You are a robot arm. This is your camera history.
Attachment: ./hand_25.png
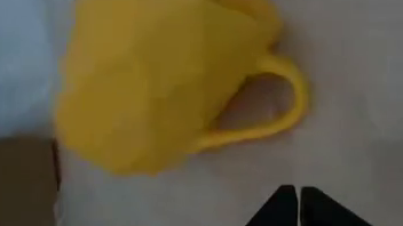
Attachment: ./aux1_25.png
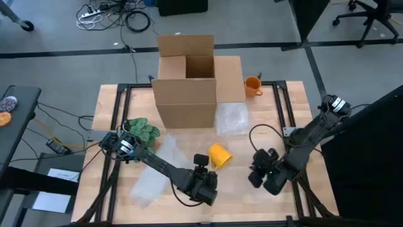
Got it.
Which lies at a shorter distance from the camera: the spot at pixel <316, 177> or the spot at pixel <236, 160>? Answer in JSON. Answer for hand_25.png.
{"value": "spot at pixel <316, 177>"}
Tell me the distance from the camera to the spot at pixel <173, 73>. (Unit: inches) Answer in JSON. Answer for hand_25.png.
{"value_in": 6.7}
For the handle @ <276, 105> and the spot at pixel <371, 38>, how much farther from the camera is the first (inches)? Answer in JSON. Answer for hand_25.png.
{"value_in": 1.2}
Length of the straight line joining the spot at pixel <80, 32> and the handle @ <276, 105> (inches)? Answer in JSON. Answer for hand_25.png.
{"value_in": 4.0}
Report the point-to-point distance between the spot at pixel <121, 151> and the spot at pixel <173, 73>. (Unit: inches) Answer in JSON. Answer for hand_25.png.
{"value_in": 2.0}
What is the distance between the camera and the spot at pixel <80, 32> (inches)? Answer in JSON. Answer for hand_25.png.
{"value_in": 7.0}
